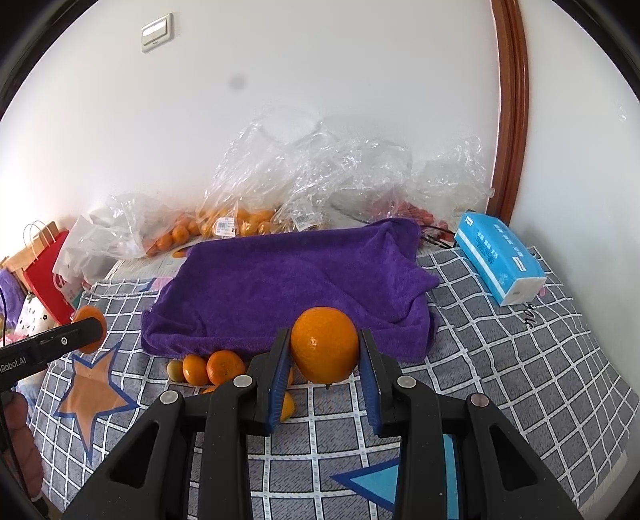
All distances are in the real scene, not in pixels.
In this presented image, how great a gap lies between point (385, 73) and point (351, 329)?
1.662 feet

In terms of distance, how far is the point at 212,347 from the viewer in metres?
0.23

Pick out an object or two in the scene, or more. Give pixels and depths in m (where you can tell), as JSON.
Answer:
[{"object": "purple towel", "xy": [288, 284], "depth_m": 0.341}, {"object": "blue tissue pack", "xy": [500, 255], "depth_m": 0.272}, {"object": "red paper bag", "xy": [47, 276]}]

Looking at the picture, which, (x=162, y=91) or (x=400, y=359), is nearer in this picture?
(x=400, y=359)

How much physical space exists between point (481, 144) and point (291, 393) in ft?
1.76

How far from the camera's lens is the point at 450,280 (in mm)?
325

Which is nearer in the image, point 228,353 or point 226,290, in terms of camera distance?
point 228,353

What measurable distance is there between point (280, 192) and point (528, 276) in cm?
43.3

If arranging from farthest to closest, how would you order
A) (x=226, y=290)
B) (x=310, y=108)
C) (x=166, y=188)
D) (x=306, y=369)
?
(x=166, y=188), (x=310, y=108), (x=226, y=290), (x=306, y=369)

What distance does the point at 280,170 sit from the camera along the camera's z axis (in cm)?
43.5

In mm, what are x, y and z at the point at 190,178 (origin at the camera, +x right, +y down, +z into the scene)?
(-312, -218, 480)

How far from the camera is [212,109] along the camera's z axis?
1.286ft

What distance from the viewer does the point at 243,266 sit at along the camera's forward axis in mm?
379

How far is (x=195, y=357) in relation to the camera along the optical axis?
23.1 cm

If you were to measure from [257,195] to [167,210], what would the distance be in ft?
0.64

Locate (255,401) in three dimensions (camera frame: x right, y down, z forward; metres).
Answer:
(-0.022, 0.041, 0.069)

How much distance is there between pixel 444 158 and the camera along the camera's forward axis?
1.402ft

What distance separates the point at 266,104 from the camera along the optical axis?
0.40 m
